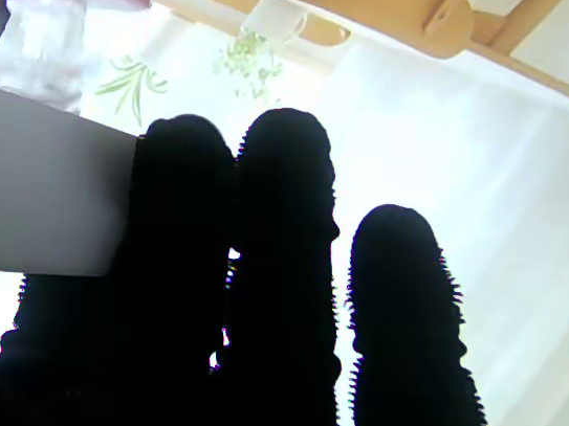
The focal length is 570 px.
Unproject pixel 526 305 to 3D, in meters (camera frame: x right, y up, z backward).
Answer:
(0.135, -0.052, -0.384)

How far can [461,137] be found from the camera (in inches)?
16.47

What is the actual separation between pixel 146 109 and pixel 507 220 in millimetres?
279

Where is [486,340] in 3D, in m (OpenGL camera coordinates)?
(0.113, -0.073, -0.382)

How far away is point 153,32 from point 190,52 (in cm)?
4.9

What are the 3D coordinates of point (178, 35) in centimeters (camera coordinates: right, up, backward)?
(-9.3, 15.9, -49.7)

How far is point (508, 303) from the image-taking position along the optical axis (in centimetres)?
38.6

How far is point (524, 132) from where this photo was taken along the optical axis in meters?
0.412

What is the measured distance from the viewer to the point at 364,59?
447 millimetres

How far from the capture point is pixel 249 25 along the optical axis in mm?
478

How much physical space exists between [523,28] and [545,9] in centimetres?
1.9

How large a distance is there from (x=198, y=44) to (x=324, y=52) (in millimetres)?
108

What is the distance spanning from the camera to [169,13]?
508 mm

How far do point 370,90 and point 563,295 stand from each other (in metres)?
0.174

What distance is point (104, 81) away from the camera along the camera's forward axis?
0.504 metres

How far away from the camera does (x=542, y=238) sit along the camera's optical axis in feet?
1.288

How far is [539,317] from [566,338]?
0.016 m

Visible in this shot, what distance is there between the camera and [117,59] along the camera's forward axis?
508mm
